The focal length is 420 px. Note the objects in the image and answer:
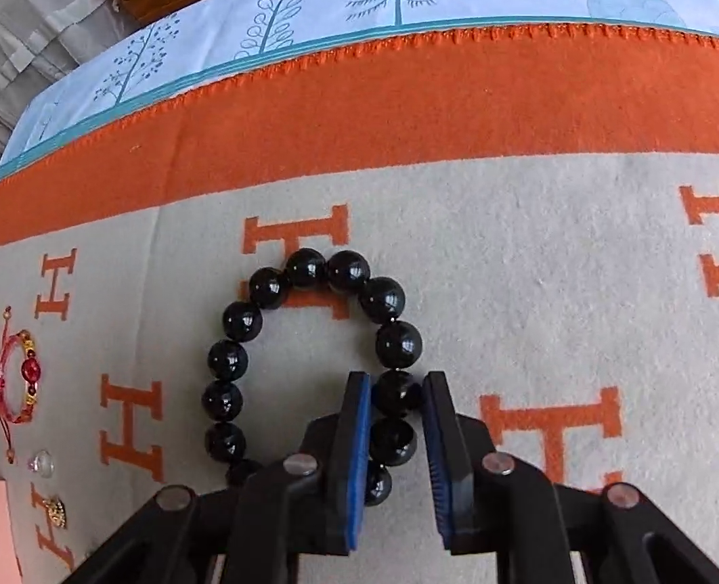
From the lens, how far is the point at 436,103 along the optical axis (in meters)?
0.157

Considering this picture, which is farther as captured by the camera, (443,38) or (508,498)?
(443,38)

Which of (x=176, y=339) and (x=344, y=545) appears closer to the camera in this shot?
(x=344, y=545)

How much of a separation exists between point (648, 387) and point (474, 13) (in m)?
0.187

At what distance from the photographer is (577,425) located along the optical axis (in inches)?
4.38

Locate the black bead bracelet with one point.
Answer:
(284, 366)

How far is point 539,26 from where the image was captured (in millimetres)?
153

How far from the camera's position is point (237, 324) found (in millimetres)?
143

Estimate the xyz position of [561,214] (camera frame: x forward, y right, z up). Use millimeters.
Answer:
(130, 70, 27)

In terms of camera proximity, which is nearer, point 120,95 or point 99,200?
point 99,200

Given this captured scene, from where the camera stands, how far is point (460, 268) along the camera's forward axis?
13.6 cm

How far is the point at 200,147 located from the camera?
19.2 cm

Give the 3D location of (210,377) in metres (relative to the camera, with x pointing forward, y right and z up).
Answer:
(0.154, -0.059, -0.034)

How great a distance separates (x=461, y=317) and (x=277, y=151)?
108mm

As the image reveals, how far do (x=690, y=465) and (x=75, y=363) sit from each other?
27.5 cm

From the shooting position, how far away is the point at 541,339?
4.80 inches

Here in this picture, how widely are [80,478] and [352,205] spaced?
0.194 meters

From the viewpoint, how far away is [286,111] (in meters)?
0.180
